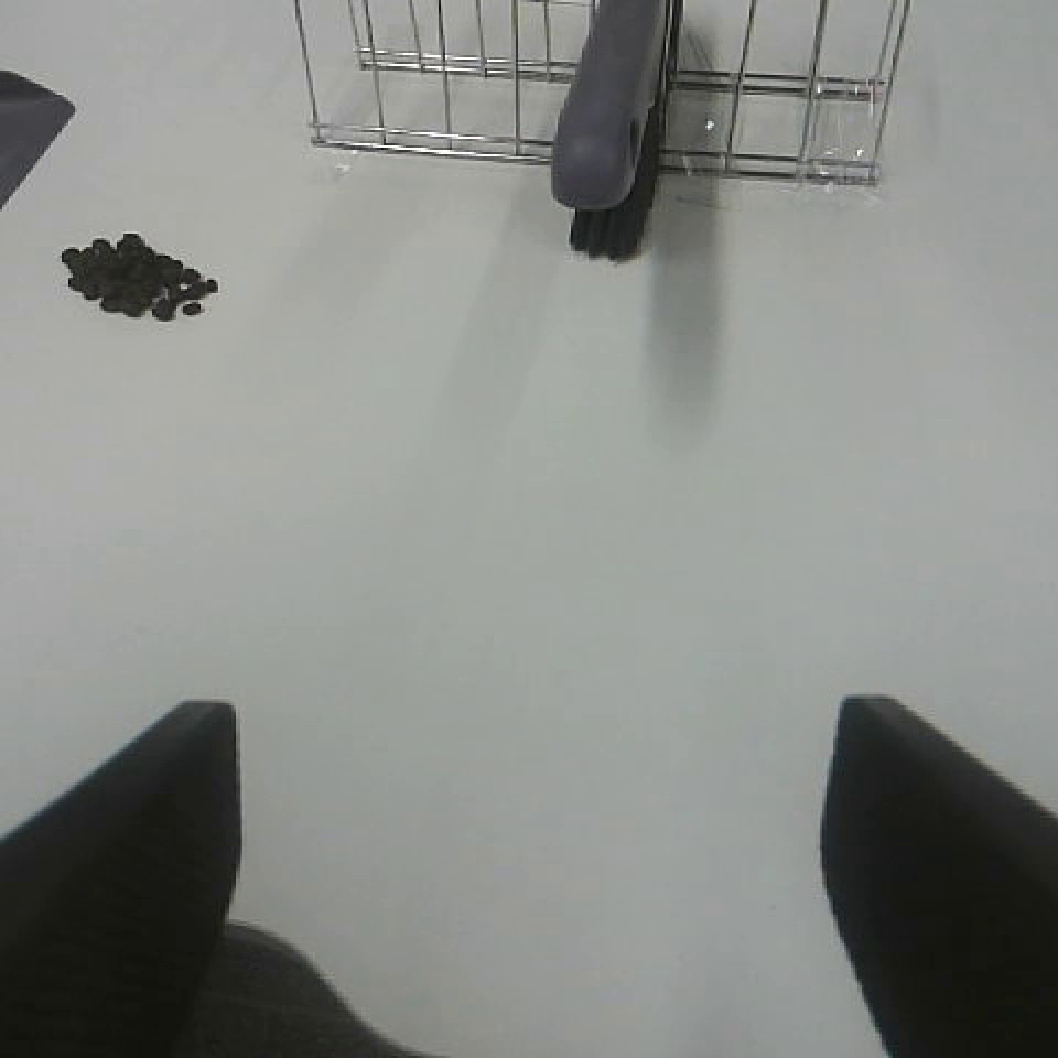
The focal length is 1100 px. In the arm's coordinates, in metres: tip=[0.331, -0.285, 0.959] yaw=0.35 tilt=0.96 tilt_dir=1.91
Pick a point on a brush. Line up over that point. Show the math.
Brush: at (613, 111)
Where the gripper would land: below the picture
Gap right in the picture ≈ 0.035 m
Gap up in the picture ≈ 0.266 m
Picture right, in the arm's axes = (cos(yaw), sin(yaw)) = (cos(0.35), sin(0.35)) = (0.939, 0.343)
Picture up, in the arm's axes = (-sin(yaw), cos(yaw)) = (-0.343, 0.939)
Move = gap right × picture right + gap up × picture up = 0.035 × (0.939, 0.343) + 0.266 × (-0.343, 0.939) = (-0.058, 0.262) m
Goal = tip + move = (0.331, -0.285) + (-0.058, 0.262) = (0.273, -0.023) m
Length of the move = √((-0.058)² + 0.262²) = 0.268 m
Already lined up (within 0.02 m)? 0.268 ≥ 0.02, so no
